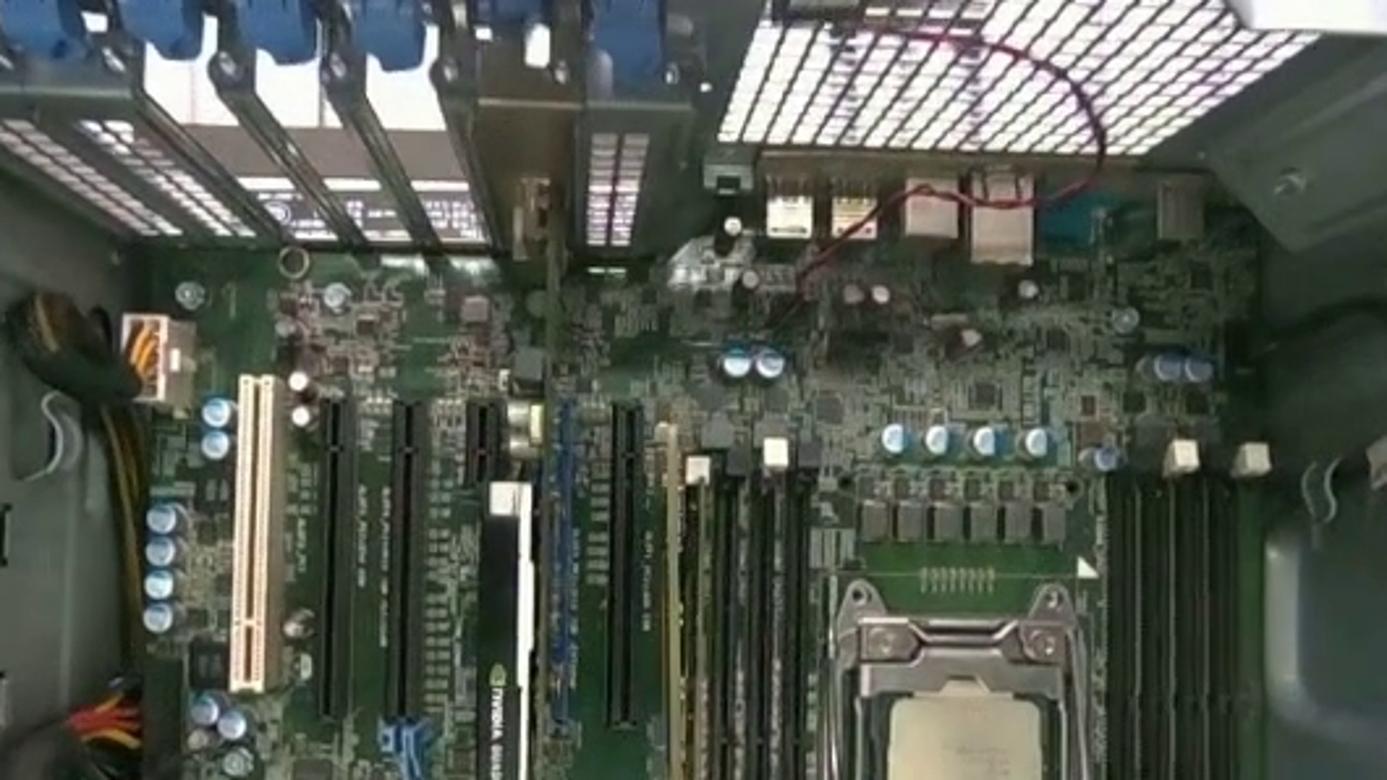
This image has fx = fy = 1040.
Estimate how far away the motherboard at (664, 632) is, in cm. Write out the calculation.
Physical size ≈ 31.5 cm
Edges: (153, 641), (1257, 622)
Apparent size = √((1257 - 153)² + (641 - 622)²) = 1104 px
Depth = focal length · physical size / apparent size = 1040 · 31.5 / 1104 = 29.7 cm
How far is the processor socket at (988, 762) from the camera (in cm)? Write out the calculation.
Physical size ≈ 7.5 cm
Edges: (828, 762), (1089, 762)
Apparent size = 1089 - 828 = 261 px
Depth = focal length · physical size / apparent size = 1040 · 7.5 / 261 = 29.9 cm
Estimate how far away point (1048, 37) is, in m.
0.201
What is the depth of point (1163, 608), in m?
0.295
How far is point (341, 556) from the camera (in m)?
0.290
